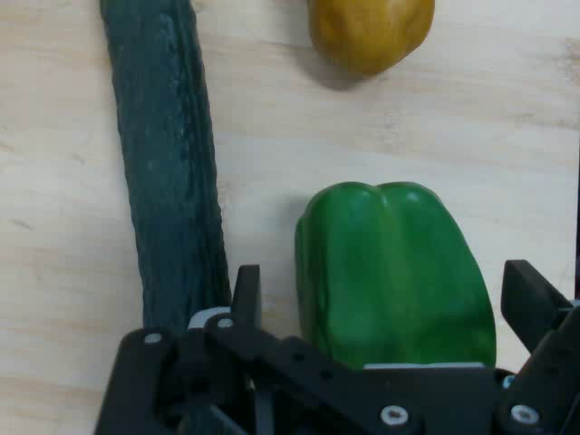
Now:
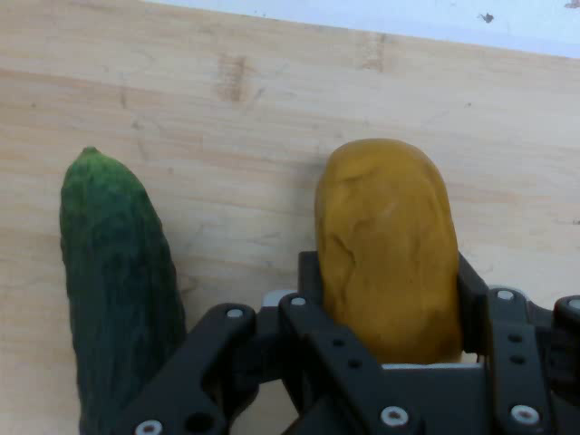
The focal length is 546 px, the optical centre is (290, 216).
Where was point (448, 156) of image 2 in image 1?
out of view
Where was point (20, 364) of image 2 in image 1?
[56, 69]
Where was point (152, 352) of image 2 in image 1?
[174, 19]
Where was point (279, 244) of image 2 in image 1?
out of view
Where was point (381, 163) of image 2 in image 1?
out of view
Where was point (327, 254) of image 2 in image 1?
out of view
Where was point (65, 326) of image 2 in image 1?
[93, 41]
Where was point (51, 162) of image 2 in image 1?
out of view
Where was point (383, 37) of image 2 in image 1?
out of view
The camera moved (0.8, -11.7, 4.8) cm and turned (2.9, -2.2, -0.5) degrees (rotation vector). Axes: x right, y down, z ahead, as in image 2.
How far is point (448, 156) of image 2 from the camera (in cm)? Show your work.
Same point in image 1: out of view, so can't triangulate
Depth: about 24.5 cm
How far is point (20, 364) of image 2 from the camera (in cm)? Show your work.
Same point in image 1: (56, 69)
Lens distortion: small
With the camera's turn undone = (56, 69) rotated by (-2.9, 2.2, 0.5) degrees = (84, 98)
Shift in y = 98 - 364 = -266 px
Pixels from centre = 98 - 216 = -118 px
Depth = (focal length * move down - pixels from centre * move ahead) / shift = (546 * (-11.7) - (-118) * 4.8) / (-266) = (-6388.2 - (-566.4)) / (-266) = -5821.8 / (-266) = 21.9 cm
